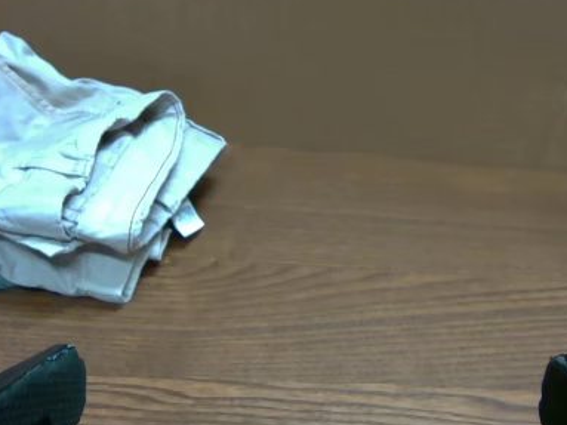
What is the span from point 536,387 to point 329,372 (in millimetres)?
141

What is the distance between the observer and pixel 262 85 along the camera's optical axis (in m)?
0.58

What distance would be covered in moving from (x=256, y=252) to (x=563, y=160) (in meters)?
0.47

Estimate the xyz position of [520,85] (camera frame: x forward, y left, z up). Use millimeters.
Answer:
(567, -292, 157)

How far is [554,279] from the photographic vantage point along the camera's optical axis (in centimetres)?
41.6

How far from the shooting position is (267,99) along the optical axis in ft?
1.93

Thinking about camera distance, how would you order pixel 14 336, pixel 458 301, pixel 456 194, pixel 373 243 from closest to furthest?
pixel 14 336
pixel 458 301
pixel 373 243
pixel 456 194

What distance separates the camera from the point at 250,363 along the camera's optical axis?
316mm

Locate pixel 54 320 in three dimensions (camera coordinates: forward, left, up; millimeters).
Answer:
(336, 154, -73)

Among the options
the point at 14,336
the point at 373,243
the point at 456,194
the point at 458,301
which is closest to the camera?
the point at 14,336

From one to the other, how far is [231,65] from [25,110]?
23.4 cm

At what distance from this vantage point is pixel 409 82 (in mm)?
570

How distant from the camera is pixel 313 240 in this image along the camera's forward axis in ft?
1.45

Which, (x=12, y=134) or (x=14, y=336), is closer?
(x=14, y=336)

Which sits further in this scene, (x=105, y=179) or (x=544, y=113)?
(x=544, y=113)

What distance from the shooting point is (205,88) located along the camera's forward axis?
58.1 cm

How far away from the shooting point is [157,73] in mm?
573

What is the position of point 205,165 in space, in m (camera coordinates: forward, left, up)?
(0.437, 0.069, 0.043)

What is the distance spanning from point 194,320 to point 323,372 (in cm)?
9.8

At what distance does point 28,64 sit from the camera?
454mm

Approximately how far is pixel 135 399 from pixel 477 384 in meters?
0.22

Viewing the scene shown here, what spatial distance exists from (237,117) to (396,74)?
20.1cm

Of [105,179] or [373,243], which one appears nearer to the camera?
[105,179]
